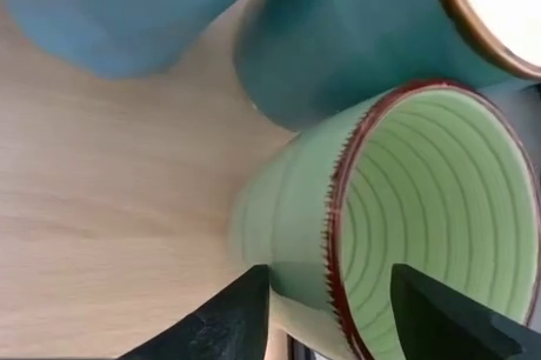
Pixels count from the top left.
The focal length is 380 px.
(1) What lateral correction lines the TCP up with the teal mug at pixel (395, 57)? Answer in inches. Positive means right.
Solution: 0.7
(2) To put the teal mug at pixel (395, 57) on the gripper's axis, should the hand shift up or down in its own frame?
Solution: up
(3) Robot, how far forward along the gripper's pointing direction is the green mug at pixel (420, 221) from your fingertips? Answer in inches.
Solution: 1.6
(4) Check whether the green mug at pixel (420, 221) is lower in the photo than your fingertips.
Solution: no
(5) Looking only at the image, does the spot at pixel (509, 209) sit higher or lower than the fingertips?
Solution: higher
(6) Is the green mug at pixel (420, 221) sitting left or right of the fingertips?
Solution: right
